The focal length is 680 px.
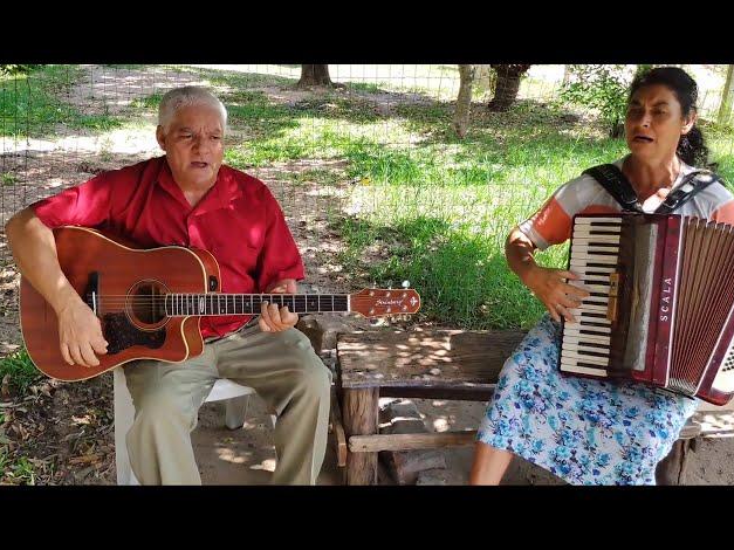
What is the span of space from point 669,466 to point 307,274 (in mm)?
2864

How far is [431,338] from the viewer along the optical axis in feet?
9.98

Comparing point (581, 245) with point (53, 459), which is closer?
point (581, 245)

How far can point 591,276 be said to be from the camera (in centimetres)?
243

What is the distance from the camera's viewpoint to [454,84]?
1003 cm

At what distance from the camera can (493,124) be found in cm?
885

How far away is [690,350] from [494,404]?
2.33 ft

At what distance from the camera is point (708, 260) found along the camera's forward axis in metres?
2.33

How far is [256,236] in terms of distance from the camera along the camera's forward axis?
2.80 metres

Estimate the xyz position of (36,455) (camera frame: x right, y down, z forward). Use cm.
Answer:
(-149, 82, 307)

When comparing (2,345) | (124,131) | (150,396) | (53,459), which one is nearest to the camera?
(150,396)

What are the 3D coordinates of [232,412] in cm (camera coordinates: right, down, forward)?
(-67, 69, 340)

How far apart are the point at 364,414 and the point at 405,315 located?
194 cm

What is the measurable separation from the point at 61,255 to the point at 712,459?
3.16 m

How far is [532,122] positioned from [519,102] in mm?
777

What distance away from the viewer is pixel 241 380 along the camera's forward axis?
2728 millimetres

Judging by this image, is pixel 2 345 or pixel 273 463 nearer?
pixel 273 463

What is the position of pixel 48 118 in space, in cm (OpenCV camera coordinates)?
(-384, -188, 820)

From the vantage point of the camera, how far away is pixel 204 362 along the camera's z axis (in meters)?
2.68

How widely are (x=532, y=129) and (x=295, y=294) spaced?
680 centimetres

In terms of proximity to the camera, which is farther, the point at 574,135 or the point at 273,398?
the point at 574,135

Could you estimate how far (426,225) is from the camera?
5663 mm

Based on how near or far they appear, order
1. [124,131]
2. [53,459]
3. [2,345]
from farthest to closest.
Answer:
[124,131], [2,345], [53,459]
